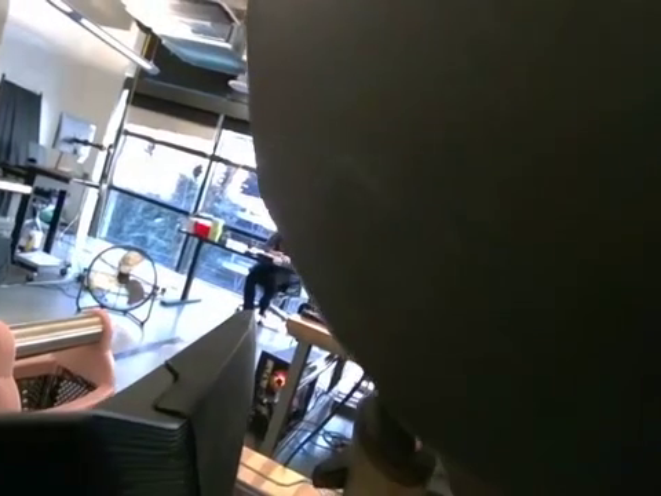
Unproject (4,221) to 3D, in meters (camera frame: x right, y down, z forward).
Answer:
(-2.501, -0.208, 3.205)

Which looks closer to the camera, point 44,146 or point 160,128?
point 44,146

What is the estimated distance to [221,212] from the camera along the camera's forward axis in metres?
4.809

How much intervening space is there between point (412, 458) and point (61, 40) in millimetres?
5118

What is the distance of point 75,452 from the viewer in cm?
3.4

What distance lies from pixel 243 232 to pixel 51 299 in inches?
78.09

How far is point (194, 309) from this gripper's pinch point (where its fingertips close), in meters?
4.688

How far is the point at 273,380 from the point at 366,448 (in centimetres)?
240.4

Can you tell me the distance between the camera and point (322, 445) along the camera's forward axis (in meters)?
2.344

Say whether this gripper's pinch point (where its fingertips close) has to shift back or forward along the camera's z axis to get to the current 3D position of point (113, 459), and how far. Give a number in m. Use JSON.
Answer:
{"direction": "back", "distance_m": 0.073}

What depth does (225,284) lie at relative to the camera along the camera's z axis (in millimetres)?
4836

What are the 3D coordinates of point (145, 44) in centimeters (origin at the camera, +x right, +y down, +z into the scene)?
(-205.9, -225.7, 478.9)

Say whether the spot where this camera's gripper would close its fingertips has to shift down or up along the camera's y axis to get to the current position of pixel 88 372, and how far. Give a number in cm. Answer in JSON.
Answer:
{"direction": "down", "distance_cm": 8.4}

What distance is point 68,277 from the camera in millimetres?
3955

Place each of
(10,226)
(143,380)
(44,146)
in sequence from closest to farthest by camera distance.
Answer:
(143,380)
(10,226)
(44,146)

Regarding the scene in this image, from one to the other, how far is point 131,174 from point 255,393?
336.2 centimetres

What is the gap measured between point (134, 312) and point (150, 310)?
0.573 feet

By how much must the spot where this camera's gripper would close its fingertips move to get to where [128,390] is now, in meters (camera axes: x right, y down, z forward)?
(-0.030, 0.001, -0.047)

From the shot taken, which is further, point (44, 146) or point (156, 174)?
point (156, 174)

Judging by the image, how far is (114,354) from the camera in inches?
113.93

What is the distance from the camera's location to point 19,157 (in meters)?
3.602

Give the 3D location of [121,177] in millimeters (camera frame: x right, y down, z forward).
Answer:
(-2326, -791, 4785)

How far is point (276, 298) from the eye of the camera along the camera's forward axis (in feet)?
15.204

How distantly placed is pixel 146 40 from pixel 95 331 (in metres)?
5.367

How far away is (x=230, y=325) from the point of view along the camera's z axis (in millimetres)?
91

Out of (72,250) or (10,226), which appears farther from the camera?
(72,250)

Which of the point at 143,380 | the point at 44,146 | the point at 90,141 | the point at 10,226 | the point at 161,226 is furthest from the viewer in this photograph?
the point at 161,226
